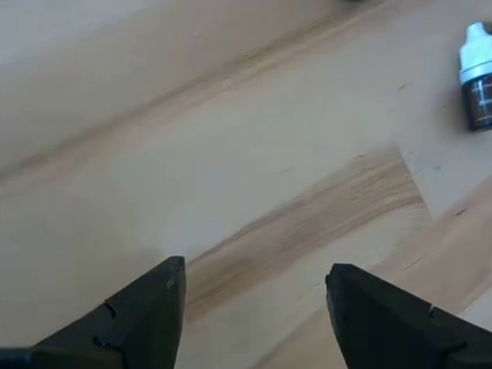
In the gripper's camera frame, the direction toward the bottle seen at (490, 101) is up.
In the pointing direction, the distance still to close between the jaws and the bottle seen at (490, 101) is 3.1 inches.
